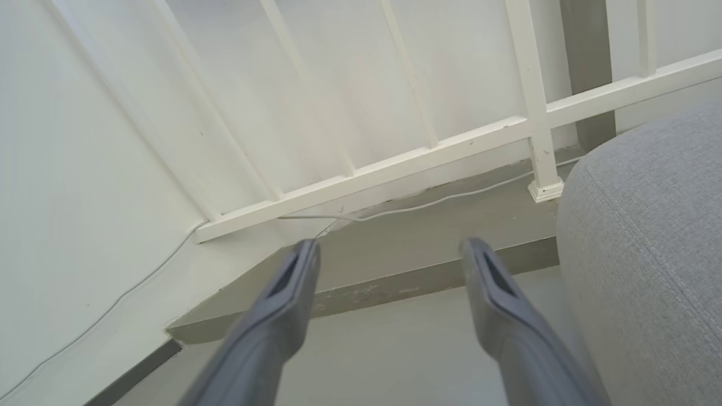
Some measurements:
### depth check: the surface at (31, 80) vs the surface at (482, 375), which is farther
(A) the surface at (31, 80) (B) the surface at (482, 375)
(A)

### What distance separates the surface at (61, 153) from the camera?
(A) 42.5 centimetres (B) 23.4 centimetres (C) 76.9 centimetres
(C)

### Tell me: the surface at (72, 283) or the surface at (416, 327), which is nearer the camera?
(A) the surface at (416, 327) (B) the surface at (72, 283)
(A)

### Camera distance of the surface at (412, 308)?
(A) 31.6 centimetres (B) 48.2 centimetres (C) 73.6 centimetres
(C)

